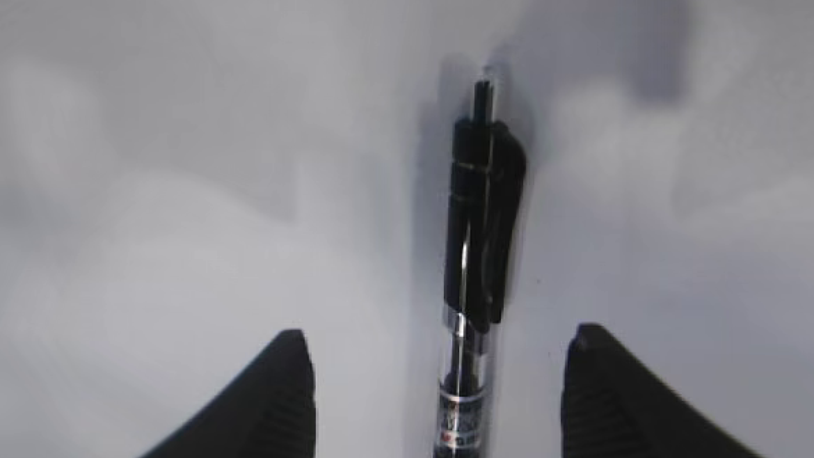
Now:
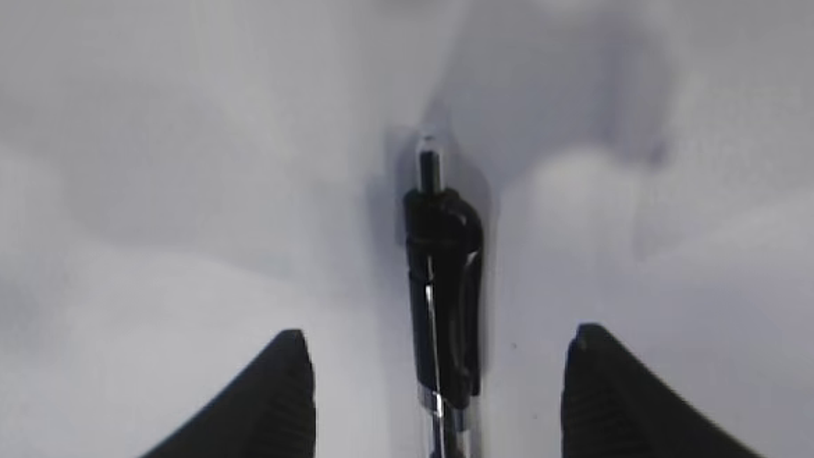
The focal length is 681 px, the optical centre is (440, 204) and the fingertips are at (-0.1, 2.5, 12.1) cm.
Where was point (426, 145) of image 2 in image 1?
[484, 75]
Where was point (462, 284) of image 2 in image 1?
[499, 214]
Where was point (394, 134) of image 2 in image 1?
[451, 63]
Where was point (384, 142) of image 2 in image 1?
[441, 71]
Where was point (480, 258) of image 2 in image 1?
[520, 191]
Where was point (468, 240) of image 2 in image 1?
[511, 172]
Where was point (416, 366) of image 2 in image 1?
[444, 287]
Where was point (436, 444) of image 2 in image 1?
[453, 364]
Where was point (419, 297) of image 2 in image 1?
[456, 221]
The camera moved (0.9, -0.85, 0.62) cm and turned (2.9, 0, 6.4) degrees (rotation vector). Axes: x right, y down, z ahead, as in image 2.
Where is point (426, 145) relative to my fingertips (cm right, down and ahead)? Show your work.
Match in image 1: (484, 75)
Lens distortion: small
With the camera's turn undone = (484, 75) rotated by (-2.9, 0, -6.4) degrees = (471, 106)
Shift in x = 471 − 426 = 45 px
Pixels from centre = 471 − 440 = 31 px
Depth = (focal length × move right − pixels from centre × move ahead) ÷ shift = (681 × 0.9 − 31 × 0.62) ÷ 45 = (612.9 − 19.22) ÷ 45 = 593.68 ÷ 45 = 13.2 cm
Right of the camera = (x − centre x) × depth ÷ focal length = (426 − 440) × 13.2 ÷ 681 = -0.3 cm
Down from the camera = (y − centre y) × depth ÷ focal length = (145 − 204) × 13.2 ÷ 681 = -1.1 cm
Offset = (right, down, depth) − fingertips = (-0.3, -1.1, 13.2) − (-0.1, 2.5, 12.1) = (-0.2, -3.6, 1.1) cm
Between the fingers? no
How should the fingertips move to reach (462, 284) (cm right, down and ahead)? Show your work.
Match in image 1: (499, 214)
Lens distortion: small
With the camera's turn undone = (499, 214) rotated by (-2.9, 0, -6.4) degrees = (502, 242)
Shift in y = 242 − 284 = -42 px
Pixels from centre = 242 − 204 = 38 px
Depth = (focal length × move down − pixels from centre × move ahead) ÷ shift = (681 × (-0.85) − 38 × 0.62) ÷ (-42) = (-578.85 − 23.56) ÷ (-42) = -602.41 ÷ (-42) = 14.3 cm
Right of the camera = (x − centre x) × depth ÷ focal length = (462 − 440) × 14.3 ÷ 681 = 0.5 cm
Down from the camera = (y − centre y) × depth ÷ focal length = (284 − 204) × 14.3 ÷ 681 = 1.7 cm
Offset = (right, down, depth) − fingertips = (0.5, 1.7, 14.3) − (-0.1, 2.5, 12.1) = (0.6, -0.8, 2.2) cm
Between the fingers? no
